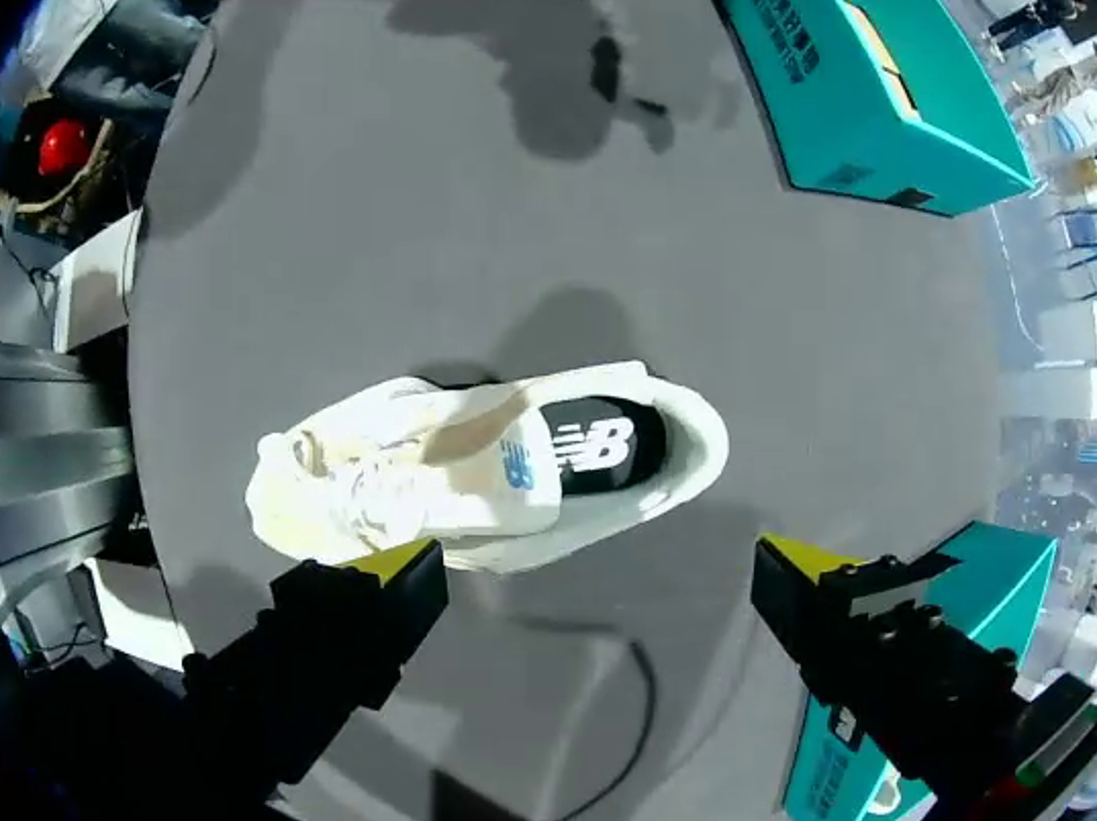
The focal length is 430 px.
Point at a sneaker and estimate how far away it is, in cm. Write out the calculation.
Position in the image: (491, 472)
Endpoints: (480, 384), (494, 570)
Apparent span = sqrt((494 - 480)**2 + (570 - 384)**2) = 187 px
Real span ~ 9.2 cm
Distance = focal length * real span / apparent span = 430 * 9.2 / 187 = 21.2 cm
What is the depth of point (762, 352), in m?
0.321
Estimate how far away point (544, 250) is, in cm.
28.9
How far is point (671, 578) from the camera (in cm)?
30.5
